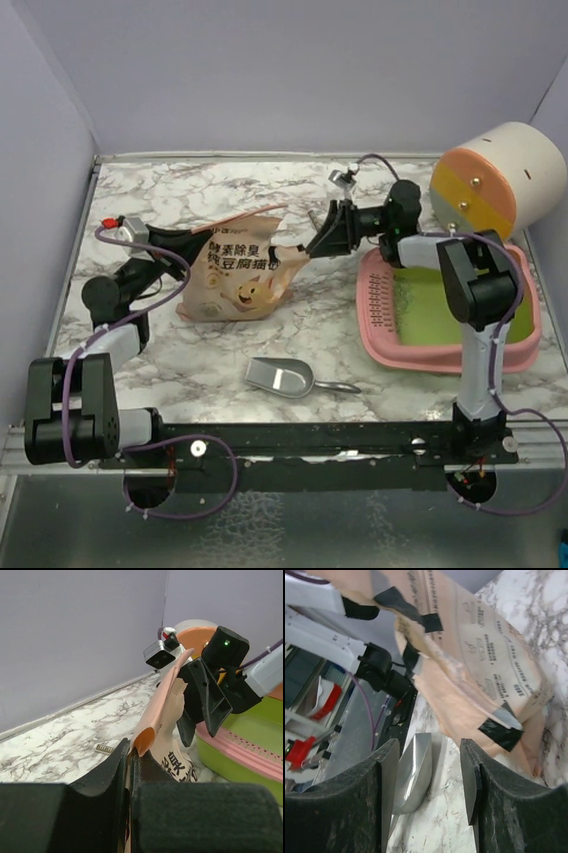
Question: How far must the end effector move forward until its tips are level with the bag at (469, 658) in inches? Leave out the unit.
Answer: 3.6

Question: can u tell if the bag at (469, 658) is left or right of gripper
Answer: right

